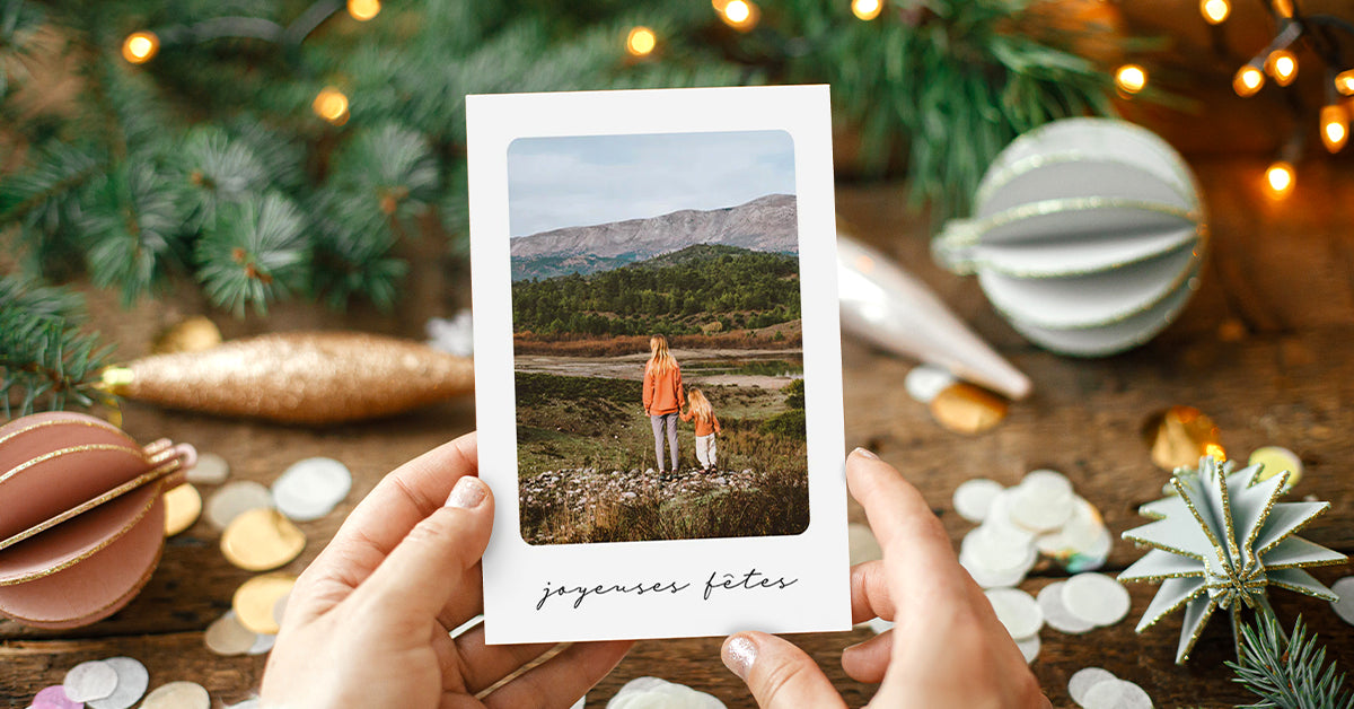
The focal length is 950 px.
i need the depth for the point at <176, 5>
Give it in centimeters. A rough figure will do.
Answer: It's roughly 41 cm from the lens.
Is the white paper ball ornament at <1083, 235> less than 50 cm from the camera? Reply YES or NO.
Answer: YES
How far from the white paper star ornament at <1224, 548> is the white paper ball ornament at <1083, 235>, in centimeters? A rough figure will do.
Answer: Around 13 cm, point to point.
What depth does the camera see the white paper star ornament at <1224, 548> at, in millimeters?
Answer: Around 282 mm.
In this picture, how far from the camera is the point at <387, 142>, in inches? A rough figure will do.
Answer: Looks like 16 in.
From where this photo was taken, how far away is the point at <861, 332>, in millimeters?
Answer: About 400 mm.
